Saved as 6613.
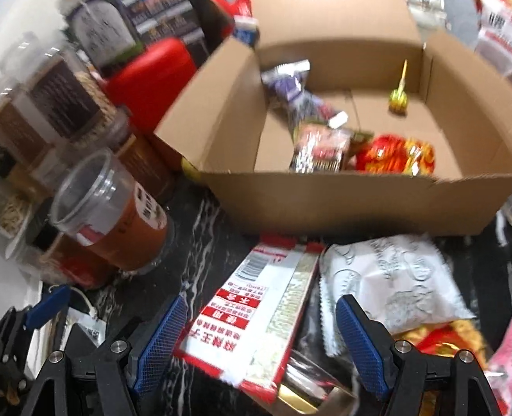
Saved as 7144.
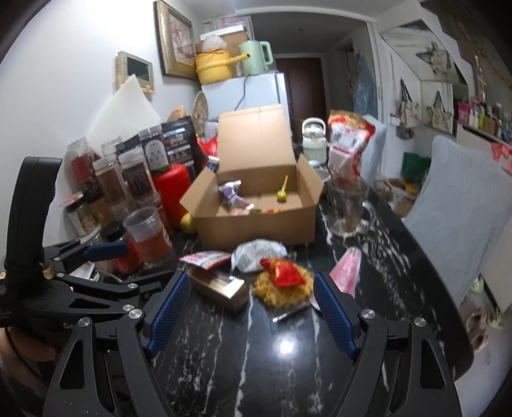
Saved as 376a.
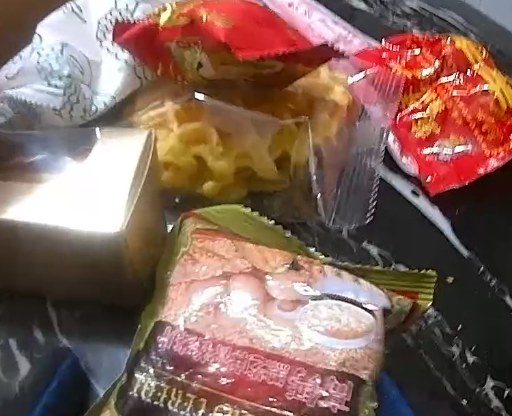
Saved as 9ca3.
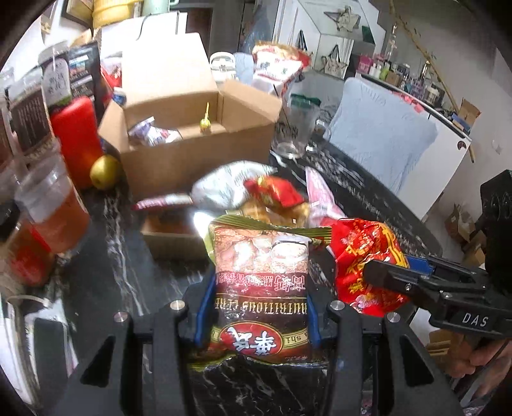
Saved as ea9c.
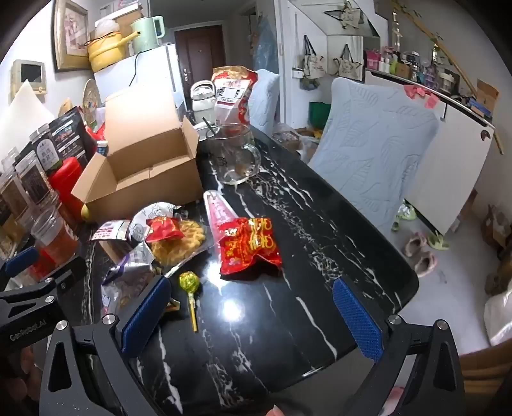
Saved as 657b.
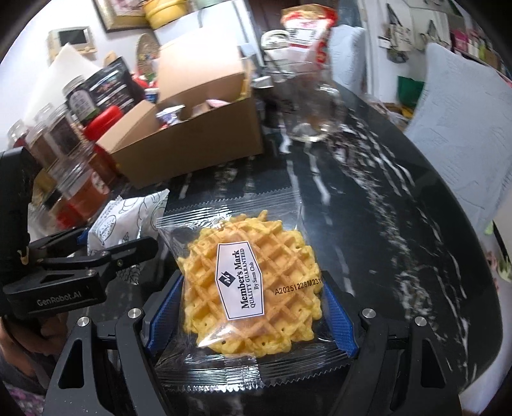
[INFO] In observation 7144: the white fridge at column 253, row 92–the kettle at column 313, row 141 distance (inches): 23.4
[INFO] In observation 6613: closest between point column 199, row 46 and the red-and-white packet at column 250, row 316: red-and-white packet at column 250, row 316
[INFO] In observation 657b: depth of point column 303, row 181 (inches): 8.6
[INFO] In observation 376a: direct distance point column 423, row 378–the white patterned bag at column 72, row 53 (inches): 6.2
